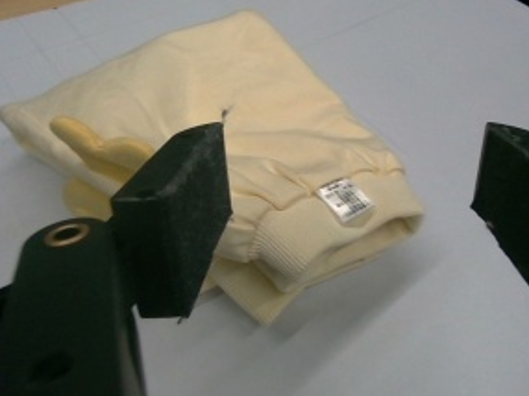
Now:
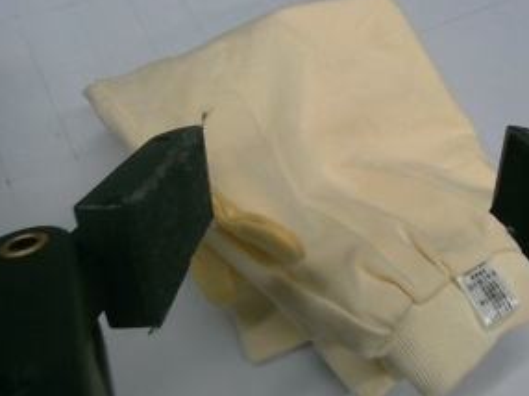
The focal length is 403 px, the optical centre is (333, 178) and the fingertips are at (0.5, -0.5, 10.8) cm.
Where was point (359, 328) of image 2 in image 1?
[230, 228]
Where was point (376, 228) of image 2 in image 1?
[246, 165]
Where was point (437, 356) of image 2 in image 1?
[295, 241]
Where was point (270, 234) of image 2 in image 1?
[131, 146]
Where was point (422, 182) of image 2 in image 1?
[291, 136]
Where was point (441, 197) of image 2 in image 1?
[307, 144]
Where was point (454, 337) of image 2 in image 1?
[312, 229]
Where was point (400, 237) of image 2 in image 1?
[267, 169]
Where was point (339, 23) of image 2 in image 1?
[216, 37]
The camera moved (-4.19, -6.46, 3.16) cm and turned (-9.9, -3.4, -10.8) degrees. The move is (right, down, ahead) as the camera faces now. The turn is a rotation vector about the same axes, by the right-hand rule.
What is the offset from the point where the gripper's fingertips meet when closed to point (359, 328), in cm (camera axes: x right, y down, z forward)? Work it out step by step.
In image 1: (230, 228)
Lens distortion: small
Corrected for the turn = (230, 228) rotated by (9.9, 3.4, 10.8) degrees = (254, 141)
Disparity in y = 141 − 328 = -187 px
Pixels from centre = 141 − 178 = -37 px
Depth = (focal length × move down − pixels from centre × move ahead) / disparity = (403 × (-6.46) − (-37) × 3.16) / (-187) = (-2603.38 − (-116.92)) / (-187) = -2486.46 / (-187) = 13.3 cm
Right of the camera = (x − centre x) × depth / focal length = (359 − 333) × 13.3 / 403 = 0.9 cm
Down from the camera = (y − centre y) × depth / focal length = (328 − 178) × 13.3 / 403 = 5.0 cm
Offset = (right, down, depth) − fingertips = (0.9, 5.0, 13.3) − (0.5, -0.5, 10.8) = (0.4, 5.5, 2.5) cm
Would the fingertips close on that exact spot? no
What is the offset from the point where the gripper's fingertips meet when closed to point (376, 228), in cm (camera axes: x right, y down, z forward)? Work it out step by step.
In image 1: (246, 165)
Lens distortion: small
Corrected for the turn = (246, 165) rotated by (9.9, 3.4, 10.8) degrees = (280, 81)
Disparity in y = 81 − 228 = -147 px
Pixels from centre = 81 − 178 = -97 px
Depth = (focal length × move down − pixels from centre × move ahead) / disparity = (403 × (-6.46) − (-97) × 3.16) / (-147) = (-2603.38 − (-306.52)) / (-147) = -2296.86 / (-147) = 15.6 cm
Right of the camera = (x − centre x) × depth / focal length = (376 − 333) × 15.6 / 403 = 1.7 cm
Down from the camera = (y − centre y) × depth / focal length = (228 − 178) × 15.6 / 403 = 1.9 cm
Offset = (right, down, depth) − fingertips = (1.7, 1.9, 15.6) − (0.5, -0.5, 10.8) = (1.2, 2.4, 4.8) cm
Would the fingertips close on that exact spot? no
